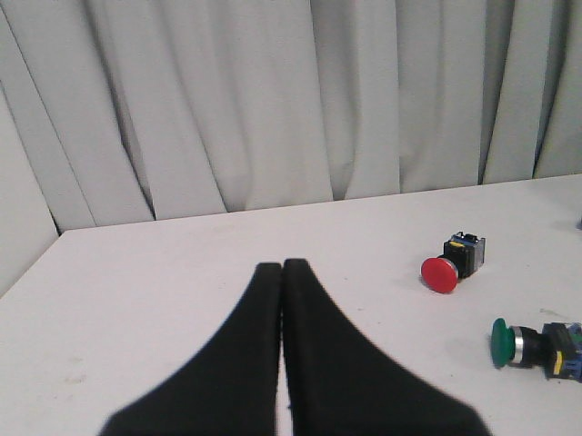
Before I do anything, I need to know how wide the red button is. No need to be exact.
Roughly 38 millimetres.

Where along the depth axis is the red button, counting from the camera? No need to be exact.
Roughly 473 millimetres.

